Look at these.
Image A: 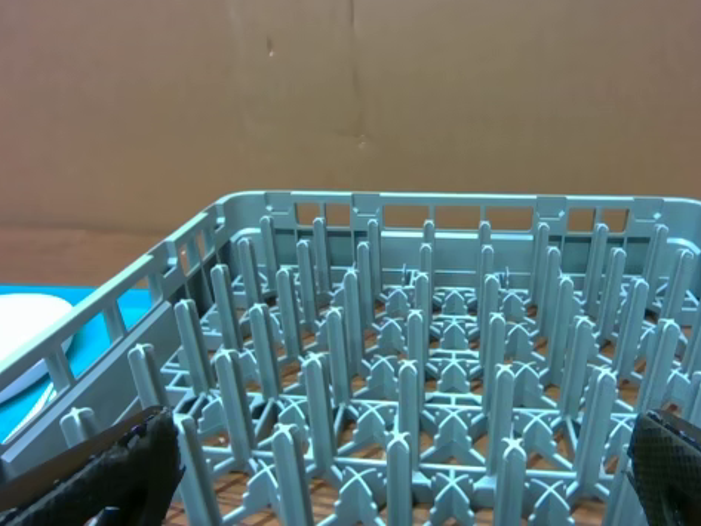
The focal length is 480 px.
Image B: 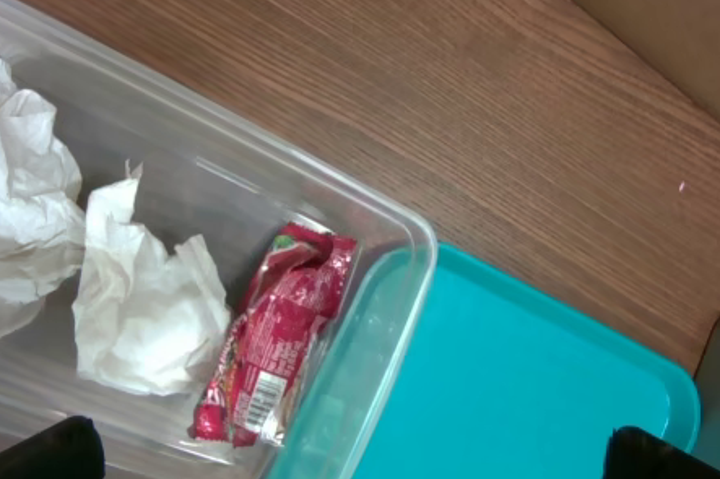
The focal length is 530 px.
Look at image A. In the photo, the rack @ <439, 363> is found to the right of the gripper.
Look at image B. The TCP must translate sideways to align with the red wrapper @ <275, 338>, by 4.5 centimetres to the left.
